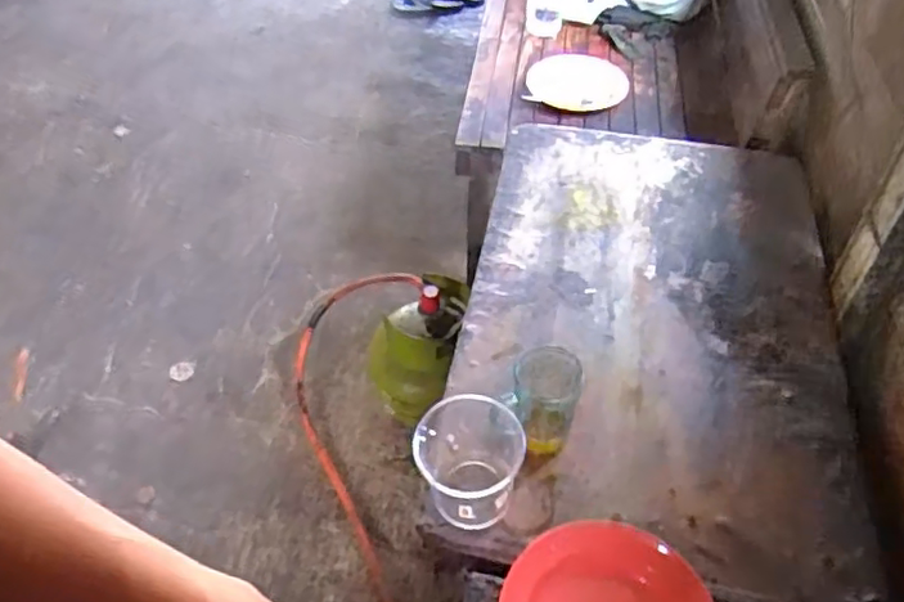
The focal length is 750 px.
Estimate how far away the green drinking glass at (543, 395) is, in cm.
87.0
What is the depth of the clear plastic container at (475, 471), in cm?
83.7
